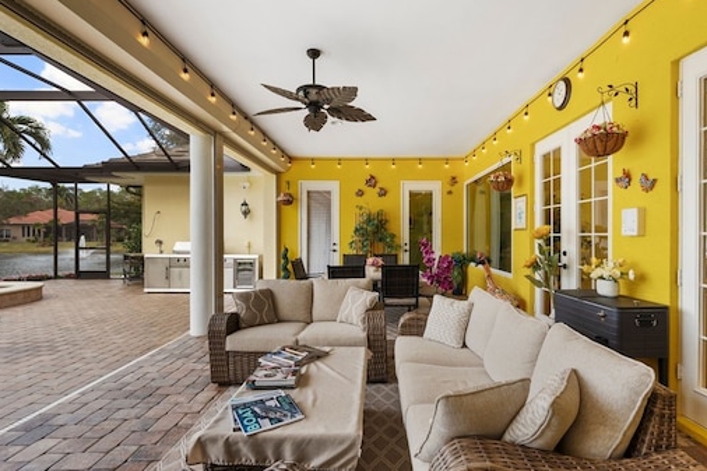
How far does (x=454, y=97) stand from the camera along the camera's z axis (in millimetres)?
4322

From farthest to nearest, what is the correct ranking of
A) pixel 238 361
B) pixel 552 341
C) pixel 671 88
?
pixel 238 361 > pixel 671 88 > pixel 552 341

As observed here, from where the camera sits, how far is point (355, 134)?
5.96 meters

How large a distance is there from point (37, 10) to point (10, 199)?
359 inches

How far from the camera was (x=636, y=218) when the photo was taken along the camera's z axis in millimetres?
2562

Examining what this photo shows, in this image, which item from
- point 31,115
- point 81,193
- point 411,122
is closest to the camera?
point 411,122

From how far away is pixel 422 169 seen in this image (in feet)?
25.0

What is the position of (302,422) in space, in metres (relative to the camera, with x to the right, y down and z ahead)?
(-0.24, 0.91, 1.69)

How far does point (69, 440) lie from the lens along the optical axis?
2.34 metres

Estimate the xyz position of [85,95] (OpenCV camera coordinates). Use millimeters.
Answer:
(-3854, -2024, 5302)

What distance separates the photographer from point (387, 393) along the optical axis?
9.47 ft

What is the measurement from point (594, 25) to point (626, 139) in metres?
1.00

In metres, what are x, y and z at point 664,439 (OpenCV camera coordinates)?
(1.09, 0.72, 1.14)

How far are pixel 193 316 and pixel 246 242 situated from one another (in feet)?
13.4

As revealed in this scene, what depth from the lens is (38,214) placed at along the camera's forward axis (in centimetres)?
962

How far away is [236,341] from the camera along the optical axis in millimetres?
3083

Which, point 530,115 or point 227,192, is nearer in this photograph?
point 530,115

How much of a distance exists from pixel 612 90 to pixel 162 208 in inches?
361

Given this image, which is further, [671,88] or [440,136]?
[440,136]

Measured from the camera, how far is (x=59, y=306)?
6.53 meters

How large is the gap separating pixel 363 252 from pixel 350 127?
2.87 metres

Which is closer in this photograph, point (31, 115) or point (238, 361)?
point (238, 361)

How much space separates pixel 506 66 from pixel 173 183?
808 centimetres
